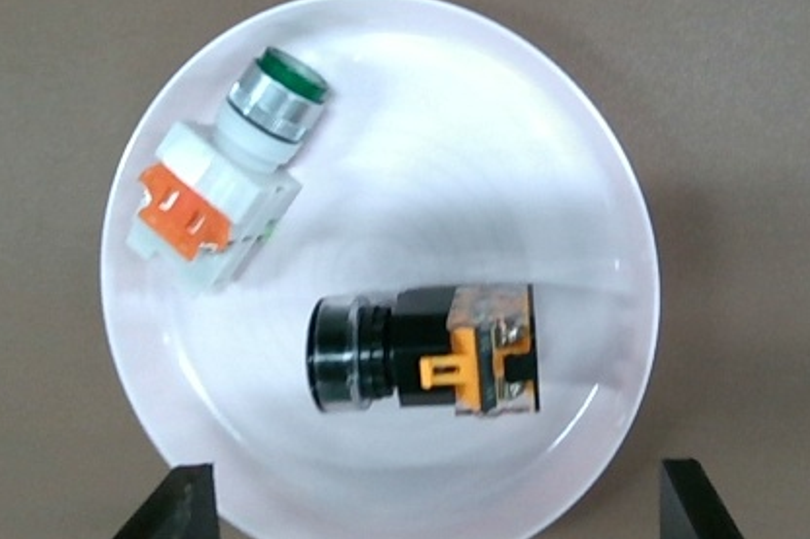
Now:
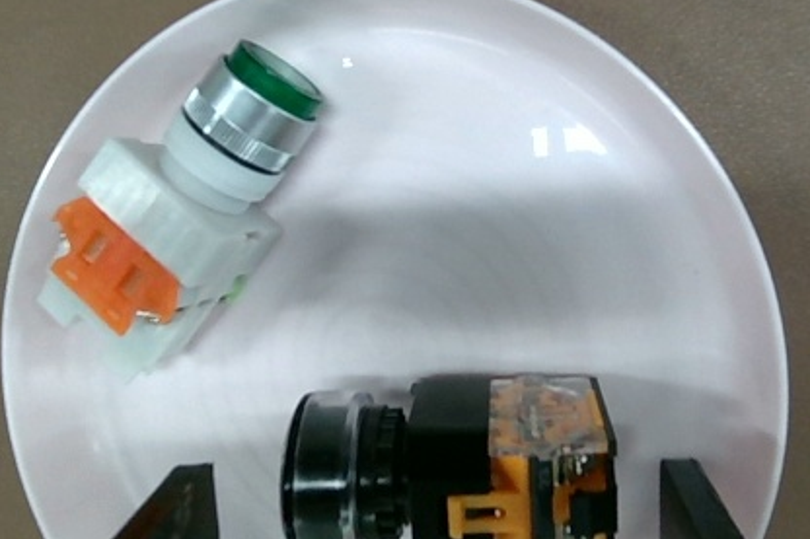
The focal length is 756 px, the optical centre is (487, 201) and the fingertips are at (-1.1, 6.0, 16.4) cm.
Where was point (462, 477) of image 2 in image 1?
[429, 343]
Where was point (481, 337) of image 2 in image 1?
[450, 260]
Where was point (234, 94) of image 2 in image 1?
[264, 86]
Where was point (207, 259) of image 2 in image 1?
[249, 205]
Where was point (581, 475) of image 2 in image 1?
[512, 342]
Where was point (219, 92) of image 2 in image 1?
[253, 85]
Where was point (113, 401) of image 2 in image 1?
[182, 316]
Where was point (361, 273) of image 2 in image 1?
[361, 216]
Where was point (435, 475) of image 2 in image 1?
[411, 343]
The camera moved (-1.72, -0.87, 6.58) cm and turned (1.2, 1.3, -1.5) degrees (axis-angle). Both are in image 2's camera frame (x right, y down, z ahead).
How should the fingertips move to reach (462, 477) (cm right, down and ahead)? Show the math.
In image 1: (429, 343)
Lens distortion: small
With the camera's turn undone = (429, 343) rotated by (-1.2, -1.3, 1.5) degrees = (408, 358)
Parallax in y = 358 − 477 = -119 px
Pixels from centre = 358 − 201 = 157 px
Depth = (focal length × move down − pixels from centre × move ahead) / parallax = (756 × (-0.87) − 157 × 6.58) / (-119) = (-657.72 − 1033.06) / (-119) = -1690.78 / (-119) = 14.2 cm
Right of the camera = (x − centre x) × depth / focal length = (462 − 487) × 14.2 / 756 = -0.5 cm
Down from the camera = (y − centre y) × depth / focal length = (477 − 201) × 14.2 / 756 = 5.2 cm
Offset = (right, down, depth) − fingertips = (-0.5, 5.2, 14.2) − (-1.1, 6.0, 16.4) = (0.6, -0.8, -2.2) cm
Would closing now pinch that exact spot? yes
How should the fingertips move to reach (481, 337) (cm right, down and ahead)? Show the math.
In image 1: (450, 260)
Lens distortion: small
With the camera's turn undone = (450, 260) rotated by (-1.2, -1.3, 1.5) degrees = (431, 275)
Parallax in y = 275 − 337 = -62 px
Pixels from centre = 275 − 201 = 74 px
Depth = (focal length × move down − pixels from centre × move ahead) / parallax = (756 × (-0.87) − 74 × 6.58) / (-62) = (-657.72 − 486.92) / (-62) = -1144.64 / (-62) = 18.5 cm
Right of the camera = (x − centre x) × depth / focal length = (481 − 487) × 18.5 / 756 = -0.1 cm
Down from the camera = (y − centre y) × depth / focal length = (337 − 201) × 18.5 / 756 = 3.3 cm
Offset = (right, down, depth) − fingertips = (-0.1, 3.3, 18.5) − (-1.1, 6.0, 16.4) = (1.0, -2.7, 2.1) cm
Would closing now pinch that exact spot? no
